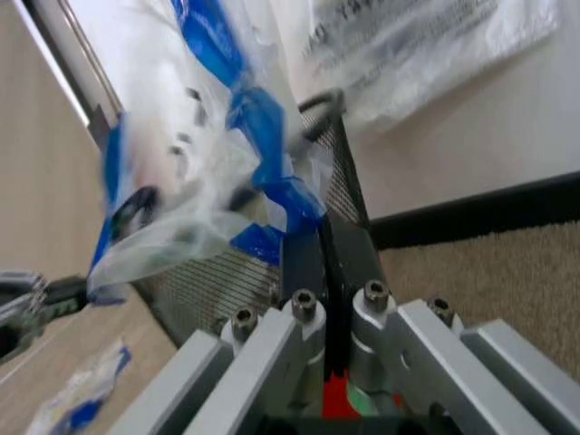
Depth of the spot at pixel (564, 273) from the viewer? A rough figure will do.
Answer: about 13 inches
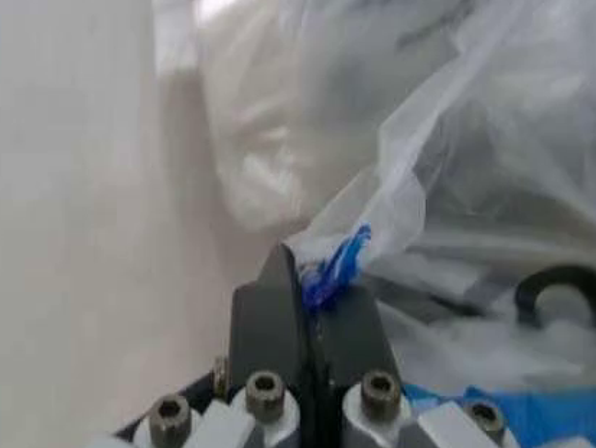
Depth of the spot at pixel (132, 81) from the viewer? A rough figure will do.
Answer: about 11 inches
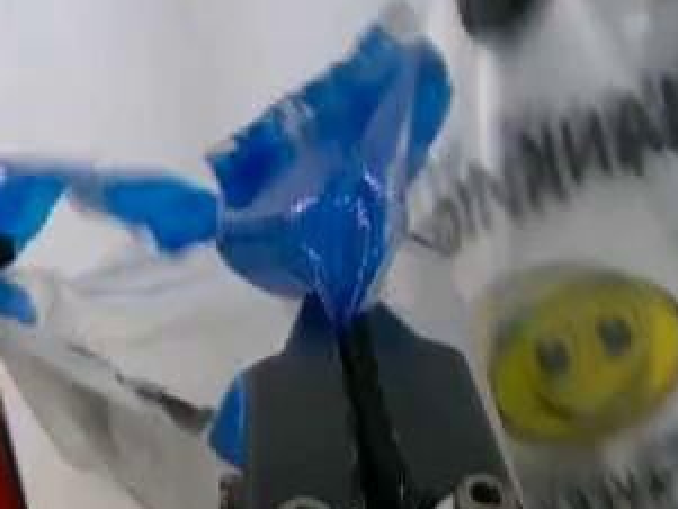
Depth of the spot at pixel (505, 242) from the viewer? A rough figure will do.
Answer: about 16 inches
